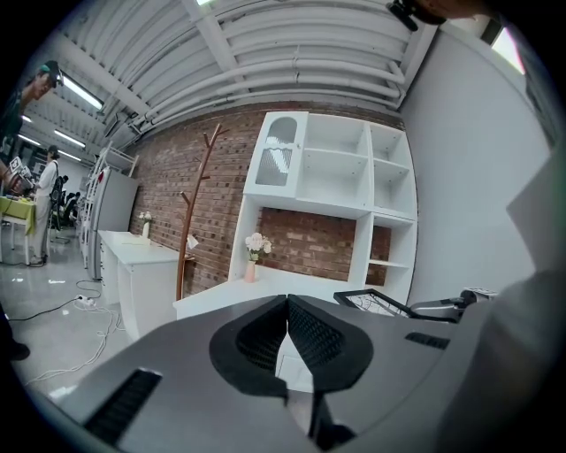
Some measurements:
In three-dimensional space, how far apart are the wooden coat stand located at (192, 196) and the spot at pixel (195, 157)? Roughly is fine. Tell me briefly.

roughly 91 cm

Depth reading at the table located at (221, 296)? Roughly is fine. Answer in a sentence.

I'd say 51 cm.

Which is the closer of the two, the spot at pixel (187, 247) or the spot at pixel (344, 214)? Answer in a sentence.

The spot at pixel (344, 214) is in front.

